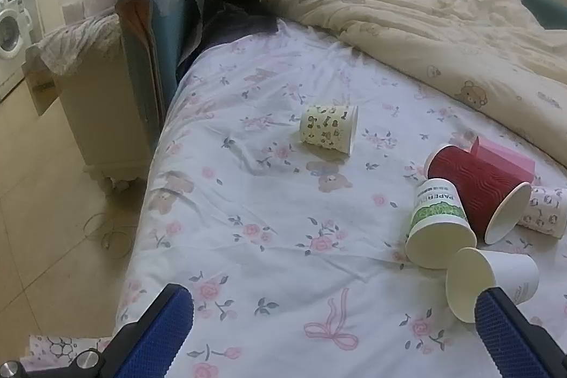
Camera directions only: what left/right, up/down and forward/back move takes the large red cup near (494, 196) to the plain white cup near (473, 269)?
1.9 in to the left, then 2.6 in down, then 2.1 in back.
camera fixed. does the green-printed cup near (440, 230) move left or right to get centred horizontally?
Left.
